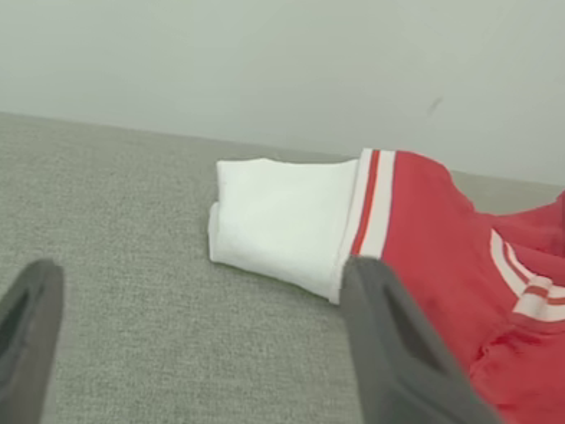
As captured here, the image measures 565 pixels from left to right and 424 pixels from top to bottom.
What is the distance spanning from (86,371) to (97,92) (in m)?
0.397

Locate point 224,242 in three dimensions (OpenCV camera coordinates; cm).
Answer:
(-2.4, 1.3, 29.4)

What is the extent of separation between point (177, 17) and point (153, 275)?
1.119 feet

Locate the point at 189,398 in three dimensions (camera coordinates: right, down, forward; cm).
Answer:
(-3.2, 6.5, 23.3)

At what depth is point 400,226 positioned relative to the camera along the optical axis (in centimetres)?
29.2

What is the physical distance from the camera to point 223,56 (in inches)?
23.32

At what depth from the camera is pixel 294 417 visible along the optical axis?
23.7 cm

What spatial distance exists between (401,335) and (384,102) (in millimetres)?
560

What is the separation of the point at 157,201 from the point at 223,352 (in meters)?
0.115

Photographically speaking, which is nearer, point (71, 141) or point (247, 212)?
point (247, 212)

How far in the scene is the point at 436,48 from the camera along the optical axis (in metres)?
0.621

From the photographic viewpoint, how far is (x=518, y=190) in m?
0.483

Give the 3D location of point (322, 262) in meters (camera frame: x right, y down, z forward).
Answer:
(0.016, 0.021, 0.284)

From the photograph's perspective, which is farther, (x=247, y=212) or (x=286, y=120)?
(x=286, y=120)

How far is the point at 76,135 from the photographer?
1.371 feet

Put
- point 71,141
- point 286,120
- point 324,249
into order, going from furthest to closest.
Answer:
point 286,120 → point 71,141 → point 324,249

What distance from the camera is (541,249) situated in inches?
14.31

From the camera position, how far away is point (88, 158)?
383mm

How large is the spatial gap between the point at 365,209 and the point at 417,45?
1.171ft

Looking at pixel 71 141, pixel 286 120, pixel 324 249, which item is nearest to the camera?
pixel 324 249

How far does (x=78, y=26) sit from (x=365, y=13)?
0.783 feet

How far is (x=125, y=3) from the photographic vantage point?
56.1 cm
